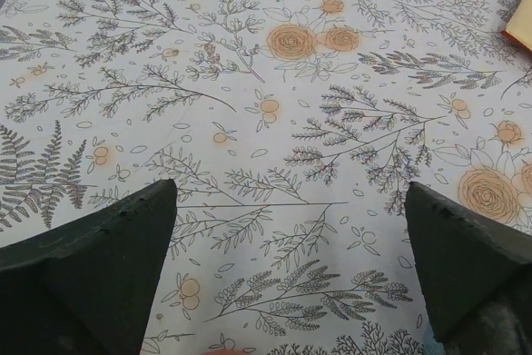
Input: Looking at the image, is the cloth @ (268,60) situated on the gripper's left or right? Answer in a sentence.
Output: To grasp the cloth @ (268,60), the jaws have to slide left.
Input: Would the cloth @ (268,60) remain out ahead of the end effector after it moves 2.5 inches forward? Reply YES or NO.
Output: YES
